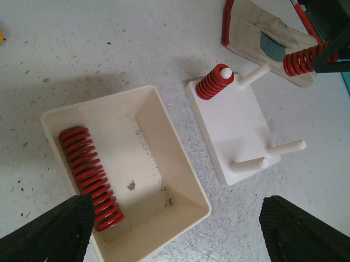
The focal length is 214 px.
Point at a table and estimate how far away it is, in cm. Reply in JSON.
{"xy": [110, 49], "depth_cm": 29.1}
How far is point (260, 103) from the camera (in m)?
0.387
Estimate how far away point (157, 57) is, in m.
0.320
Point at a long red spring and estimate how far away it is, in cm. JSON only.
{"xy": [90, 177], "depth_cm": 21.2}
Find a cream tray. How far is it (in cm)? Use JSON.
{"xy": [180, 164], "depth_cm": 22.6}
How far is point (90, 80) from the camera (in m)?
0.268
